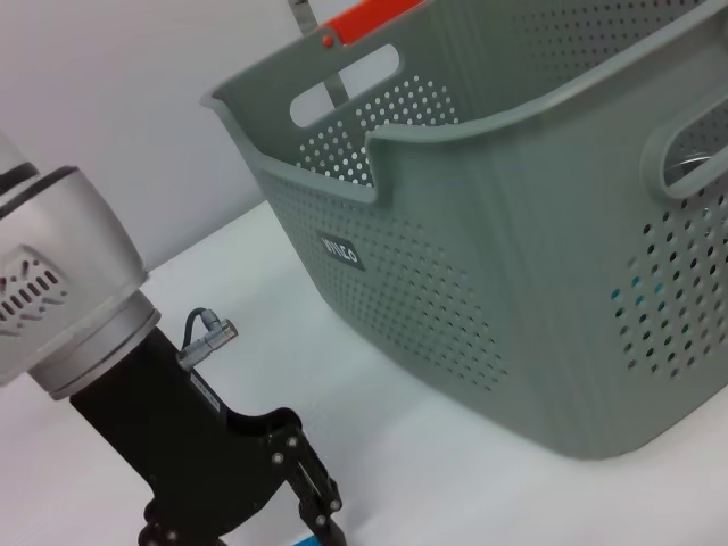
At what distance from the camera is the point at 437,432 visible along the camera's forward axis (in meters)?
0.410

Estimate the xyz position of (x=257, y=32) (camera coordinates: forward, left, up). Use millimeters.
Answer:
(822, 134, 290)

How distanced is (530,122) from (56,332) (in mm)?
198

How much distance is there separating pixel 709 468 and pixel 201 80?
26.73 inches

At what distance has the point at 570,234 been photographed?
0.266 meters

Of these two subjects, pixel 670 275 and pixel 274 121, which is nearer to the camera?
pixel 670 275

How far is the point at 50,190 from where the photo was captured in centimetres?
27.1

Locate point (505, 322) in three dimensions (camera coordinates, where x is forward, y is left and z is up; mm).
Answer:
(304, -60, -20)

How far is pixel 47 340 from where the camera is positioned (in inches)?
10.81

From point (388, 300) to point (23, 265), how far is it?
0.645 feet

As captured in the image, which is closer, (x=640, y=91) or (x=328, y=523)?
(x=640, y=91)

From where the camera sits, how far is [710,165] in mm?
280

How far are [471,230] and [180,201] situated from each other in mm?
626

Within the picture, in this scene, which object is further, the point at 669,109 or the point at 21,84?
the point at 21,84

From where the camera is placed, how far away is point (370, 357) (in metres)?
0.499

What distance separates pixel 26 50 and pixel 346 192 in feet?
1.770

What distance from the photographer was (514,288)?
0.284m

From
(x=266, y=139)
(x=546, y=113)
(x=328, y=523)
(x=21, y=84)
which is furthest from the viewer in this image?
(x=21, y=84)

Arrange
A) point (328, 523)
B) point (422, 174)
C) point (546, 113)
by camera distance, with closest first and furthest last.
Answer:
point (546, 113) → point (422, 174) → point (328, 523)

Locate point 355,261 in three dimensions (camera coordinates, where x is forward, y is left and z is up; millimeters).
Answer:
(406, 9, 9)

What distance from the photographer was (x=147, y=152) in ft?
2.630

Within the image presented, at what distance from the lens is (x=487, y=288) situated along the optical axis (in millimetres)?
296

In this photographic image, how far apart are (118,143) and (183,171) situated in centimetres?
7.9
